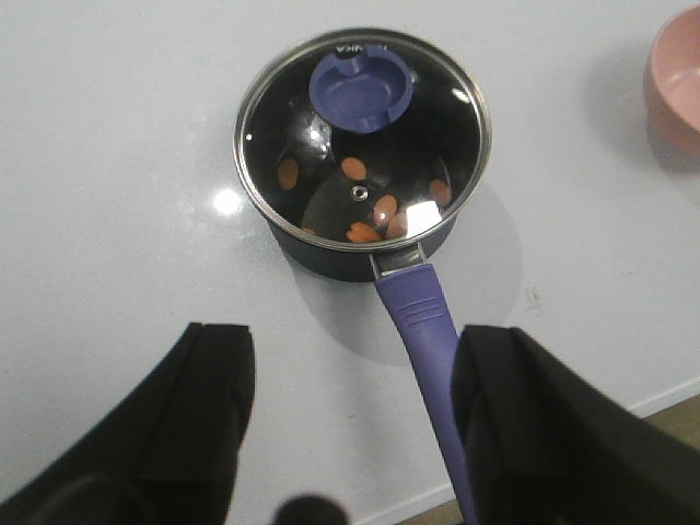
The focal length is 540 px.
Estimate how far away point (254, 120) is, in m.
0.369
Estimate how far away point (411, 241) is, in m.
0.331
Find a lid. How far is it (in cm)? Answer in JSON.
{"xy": [365, 86], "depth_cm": 32.3}
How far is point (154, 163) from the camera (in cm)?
46.1
